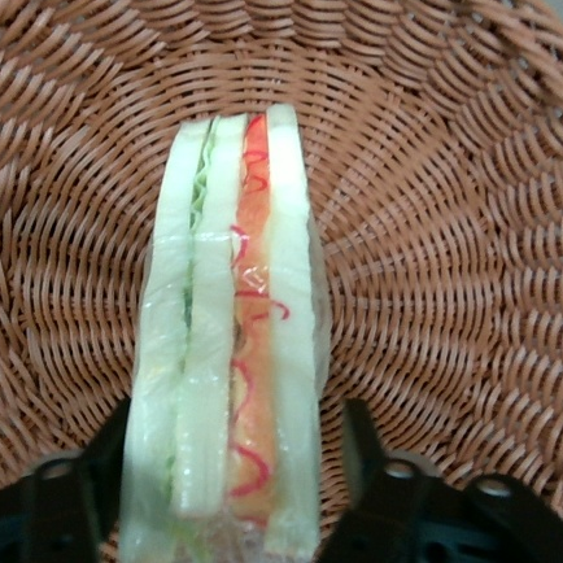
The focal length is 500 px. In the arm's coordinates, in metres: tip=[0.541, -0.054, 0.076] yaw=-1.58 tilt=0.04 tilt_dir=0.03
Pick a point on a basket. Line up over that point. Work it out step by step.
Basket: pixel (480, 186)
Going straight down, the gripper lands at: (246, 419)
Offset right in the image ≈ 0.097 m
Offset up in the image ≈ 0.075 m
Image right, in the arm's axes = (cos(yaw), sin(yaw)) = (cos(-1.58), sin(-1.58)) = (-0.009, -1.000)
Image up, in the arm's axes = (-sin(yaw), cos(yaw)) = (1.000, -0.009)
Move = offset right * image right + offset up * image up = 0.097 * (-0.009, -1.000) + 0.075 * (1.000, -0.009) = (0.074, -0.098) m
New position = tip + move = (0.541, -0.054) + (0.074, -0.098) = (0.615, -0.152) m
Length of the move = sqrt(0.074^2 + (-0.098)^2) = 0.123 m
Already lined up (within 0.02 m)? 0.123 >= 0.02, so no
